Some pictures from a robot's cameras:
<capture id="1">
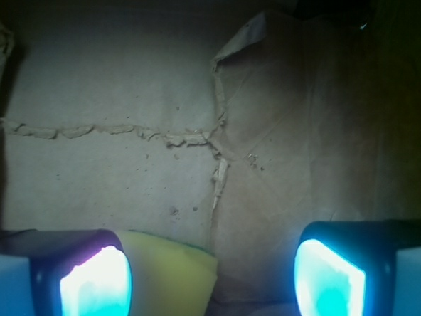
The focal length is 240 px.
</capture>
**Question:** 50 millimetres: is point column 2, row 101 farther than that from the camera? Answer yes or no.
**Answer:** yes

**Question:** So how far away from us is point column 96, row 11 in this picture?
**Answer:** roughly 115 millimetres

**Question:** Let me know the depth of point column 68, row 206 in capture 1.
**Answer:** roughly 107 millimetres

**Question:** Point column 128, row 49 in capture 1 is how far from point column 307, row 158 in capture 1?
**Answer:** roughly 111 millimetres

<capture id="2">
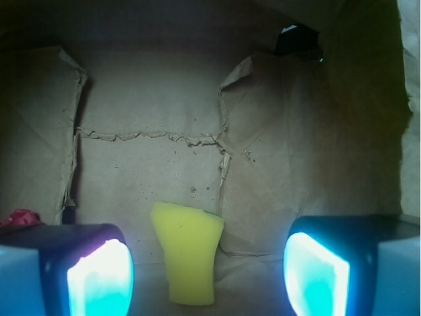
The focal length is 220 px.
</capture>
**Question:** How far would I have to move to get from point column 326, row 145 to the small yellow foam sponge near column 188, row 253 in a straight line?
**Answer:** roughly 117 millimetres

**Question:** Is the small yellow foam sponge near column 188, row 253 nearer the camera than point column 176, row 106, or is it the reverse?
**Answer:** the small yellow foam sponge near column 188, row 253

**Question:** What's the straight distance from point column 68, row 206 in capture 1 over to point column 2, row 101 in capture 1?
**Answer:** roughly 60 millimetres

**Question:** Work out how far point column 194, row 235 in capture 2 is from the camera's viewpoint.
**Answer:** roughly 125 millimetres

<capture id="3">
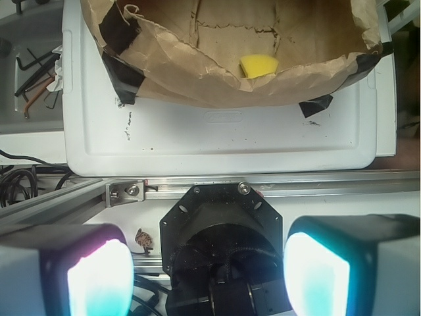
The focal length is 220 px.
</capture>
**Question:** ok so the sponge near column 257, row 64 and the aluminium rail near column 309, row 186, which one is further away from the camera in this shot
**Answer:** the aluminium rail

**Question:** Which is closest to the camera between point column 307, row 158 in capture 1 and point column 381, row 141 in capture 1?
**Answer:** point column 381, row 141 in capture 1

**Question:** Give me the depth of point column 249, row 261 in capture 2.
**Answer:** roughly 157 millimetres

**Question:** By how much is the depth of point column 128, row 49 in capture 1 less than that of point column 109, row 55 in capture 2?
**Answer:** 43 millimetres

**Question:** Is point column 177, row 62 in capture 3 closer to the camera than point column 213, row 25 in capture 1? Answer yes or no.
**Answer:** no

